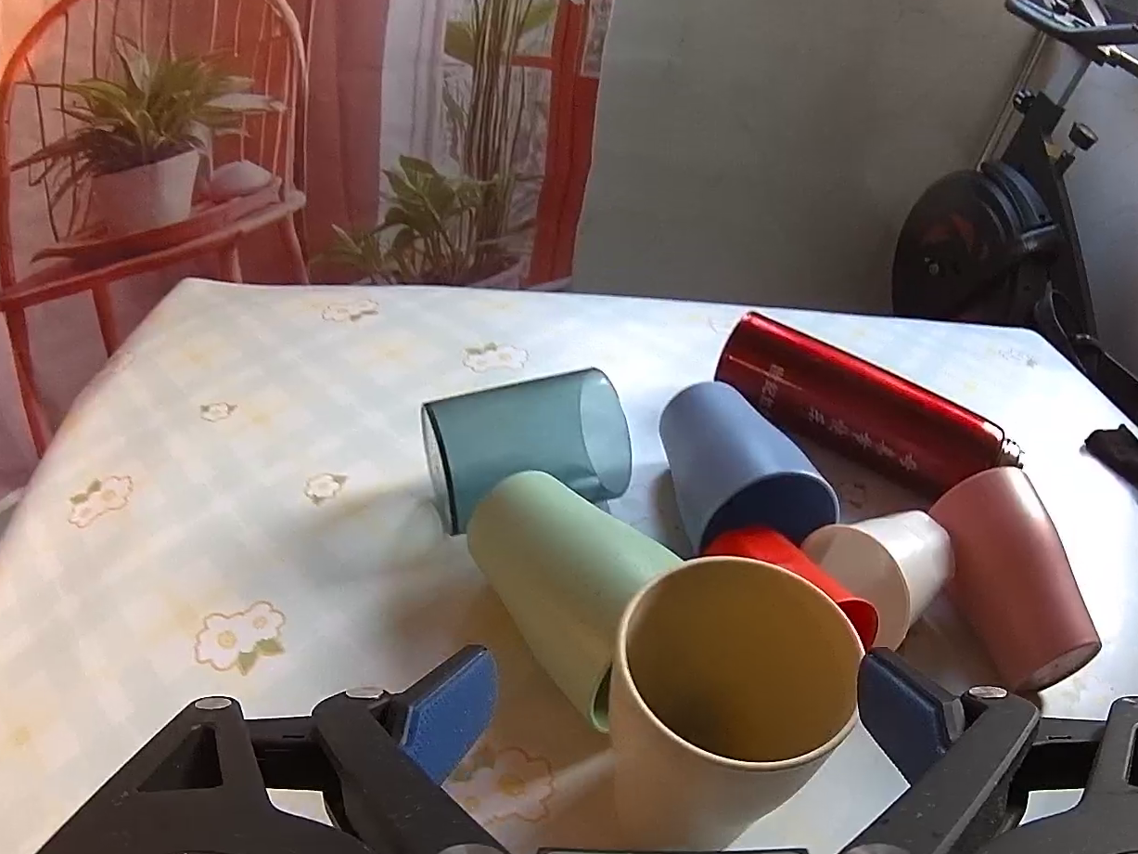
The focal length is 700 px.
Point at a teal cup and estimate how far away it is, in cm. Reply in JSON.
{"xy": [526, 446], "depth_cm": 31.9}
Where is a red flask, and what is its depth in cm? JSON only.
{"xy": [860, 423], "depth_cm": 41.6}
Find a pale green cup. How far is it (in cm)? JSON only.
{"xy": [558, 562], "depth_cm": 26.3}
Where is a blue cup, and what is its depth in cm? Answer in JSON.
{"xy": [744, 470], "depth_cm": 31.1}
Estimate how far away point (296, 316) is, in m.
0.471
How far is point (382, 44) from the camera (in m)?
0.704
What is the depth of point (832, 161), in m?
1.463
